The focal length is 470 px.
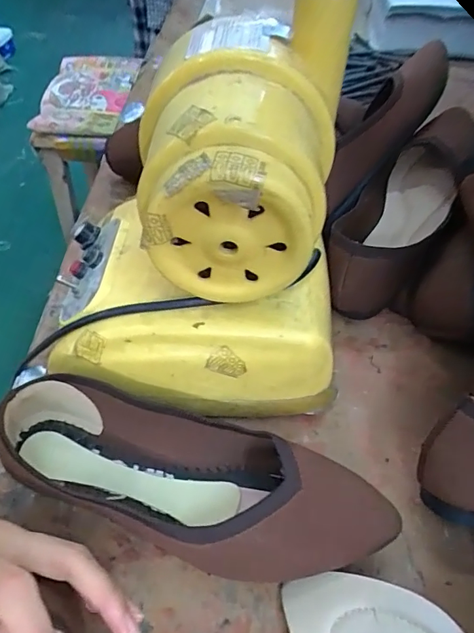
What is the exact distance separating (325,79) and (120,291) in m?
0.187

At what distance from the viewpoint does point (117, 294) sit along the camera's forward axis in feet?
1.092

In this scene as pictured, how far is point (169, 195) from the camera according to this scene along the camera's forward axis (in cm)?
22.9

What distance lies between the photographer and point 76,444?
1.052 feet

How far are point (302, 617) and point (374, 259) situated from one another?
244 millimetres

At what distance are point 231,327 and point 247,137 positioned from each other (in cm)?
11.9

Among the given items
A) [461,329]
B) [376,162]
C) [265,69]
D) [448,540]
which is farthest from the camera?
[376,162]

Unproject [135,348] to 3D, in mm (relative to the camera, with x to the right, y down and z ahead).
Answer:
(-66, 21, 308)

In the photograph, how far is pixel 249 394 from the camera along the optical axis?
32.9cm

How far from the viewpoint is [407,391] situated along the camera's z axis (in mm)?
370

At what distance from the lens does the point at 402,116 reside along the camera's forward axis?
0.437 metres

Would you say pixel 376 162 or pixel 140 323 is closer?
pixel 140 323

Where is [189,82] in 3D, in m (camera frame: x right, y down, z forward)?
(-0.027, -0.131, 0.267)

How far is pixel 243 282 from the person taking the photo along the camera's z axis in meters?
0.277

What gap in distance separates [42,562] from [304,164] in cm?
24.4

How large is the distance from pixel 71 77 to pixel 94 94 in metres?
0.125

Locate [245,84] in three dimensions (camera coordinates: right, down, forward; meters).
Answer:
(0.005, -0.124, 0.257)

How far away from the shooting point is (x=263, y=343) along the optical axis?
0.302 m

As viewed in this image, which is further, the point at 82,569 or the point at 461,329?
the point at 461,329

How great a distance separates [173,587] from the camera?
275 millimetres

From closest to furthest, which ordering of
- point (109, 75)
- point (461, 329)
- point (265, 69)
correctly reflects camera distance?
point (265, 69)
point (461, 329)
point (109, 75)

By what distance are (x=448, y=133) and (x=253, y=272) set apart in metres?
0.318
